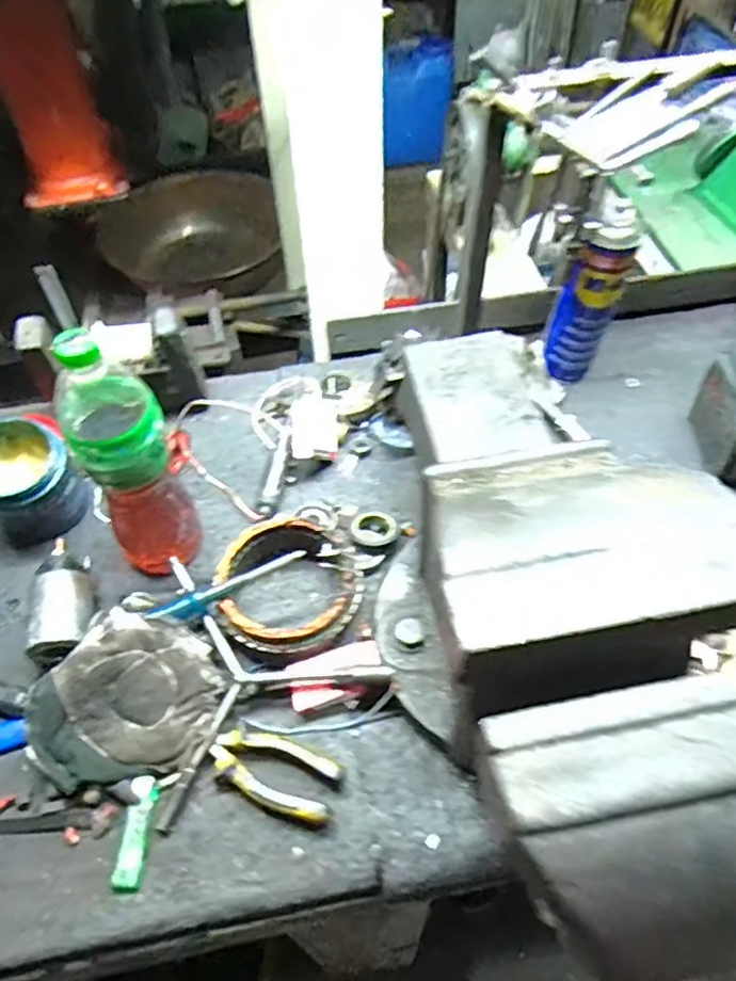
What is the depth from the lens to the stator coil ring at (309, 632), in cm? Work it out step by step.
Opposite edges: (213, 582), (363, 582)
Real size parallel to the image plane ≈ 13.8 cm
Size in the image = 363 − 213 = 150 px
Focal length ≈ 680 px
Depth = focal length × real size / size in the image = 680 × 13.8 / 150 = 62.6 cm
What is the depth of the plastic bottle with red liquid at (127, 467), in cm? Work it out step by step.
Opposite edges: (66, 330), (184, 565)
Real size parallel to the image plane ≈ 23.2 cm
Size in the image = √((184 − 66)² + (565 − 330)²) = 263 px
Depth = focal length × real size / size in the image = 680 × 23.2 / 263 = 60.0 cm
